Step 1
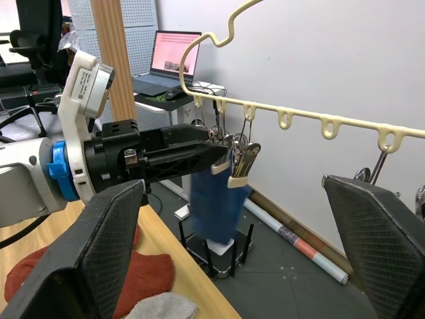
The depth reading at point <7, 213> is 17.4cm.
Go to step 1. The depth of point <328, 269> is 110.9cm.
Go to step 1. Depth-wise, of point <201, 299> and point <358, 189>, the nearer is point <358, 189>.
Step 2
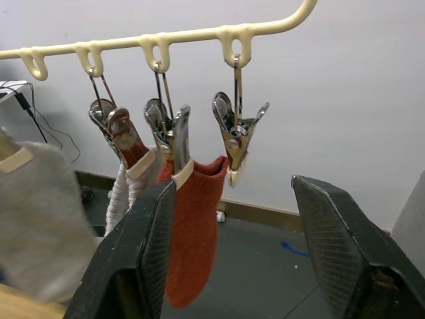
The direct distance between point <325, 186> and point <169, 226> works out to 5.4cm.
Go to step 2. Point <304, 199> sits 9.3cm from the camera.
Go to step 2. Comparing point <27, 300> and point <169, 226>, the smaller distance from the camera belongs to point <169, 226>.
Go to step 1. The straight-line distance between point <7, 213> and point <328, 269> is 121.2cm.
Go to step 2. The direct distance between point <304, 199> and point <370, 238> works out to 2.9cm.
